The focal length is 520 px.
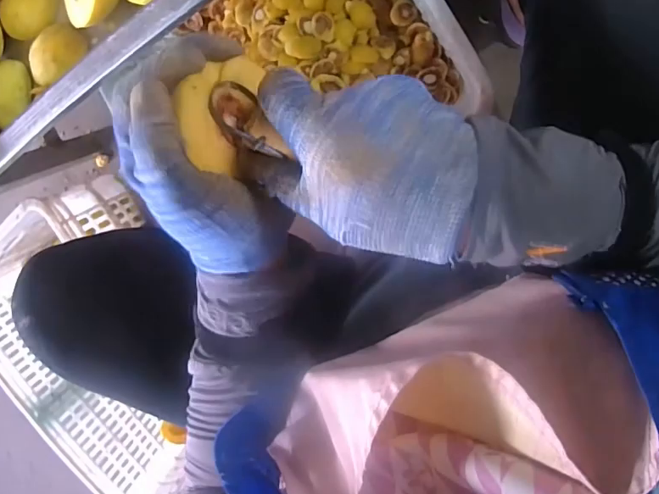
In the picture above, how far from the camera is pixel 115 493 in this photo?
0.792 metres

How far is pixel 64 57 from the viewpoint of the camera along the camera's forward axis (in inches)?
14.30

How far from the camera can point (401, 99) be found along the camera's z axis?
24.9 centimetres

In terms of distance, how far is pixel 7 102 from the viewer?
1.275ft

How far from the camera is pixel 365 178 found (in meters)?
0.231

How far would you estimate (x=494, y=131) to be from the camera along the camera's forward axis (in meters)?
0.244

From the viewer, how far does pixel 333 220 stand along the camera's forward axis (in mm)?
253

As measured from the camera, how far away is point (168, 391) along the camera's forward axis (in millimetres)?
394

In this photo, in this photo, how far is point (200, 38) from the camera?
0.822 feet
